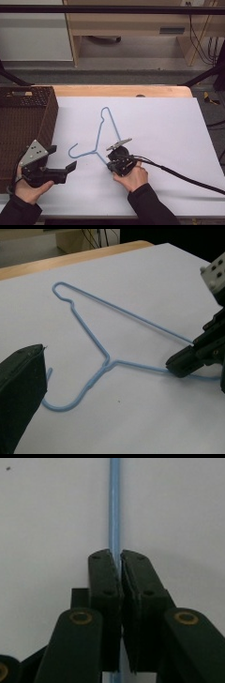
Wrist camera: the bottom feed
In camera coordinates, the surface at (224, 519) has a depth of 4.7 inches.
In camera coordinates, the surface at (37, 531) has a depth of 4.9 inches.
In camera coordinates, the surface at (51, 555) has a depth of 4.8 inches.
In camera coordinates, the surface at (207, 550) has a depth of 4.6 inches.
